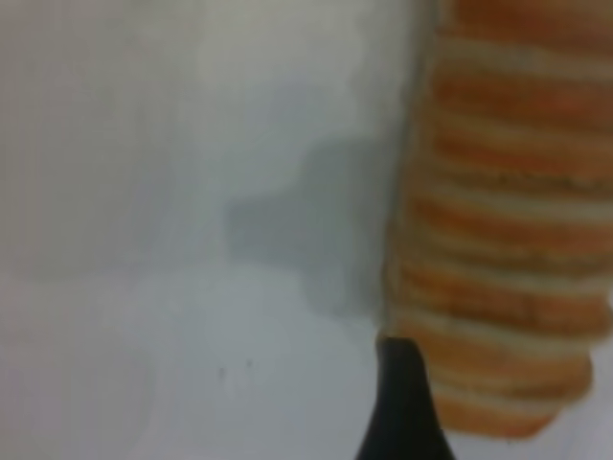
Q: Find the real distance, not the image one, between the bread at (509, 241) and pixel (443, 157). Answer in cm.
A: 2.5 cm
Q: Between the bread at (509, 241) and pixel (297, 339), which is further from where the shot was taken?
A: pixel (297, 339)
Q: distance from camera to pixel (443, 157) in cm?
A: 13.8 cm
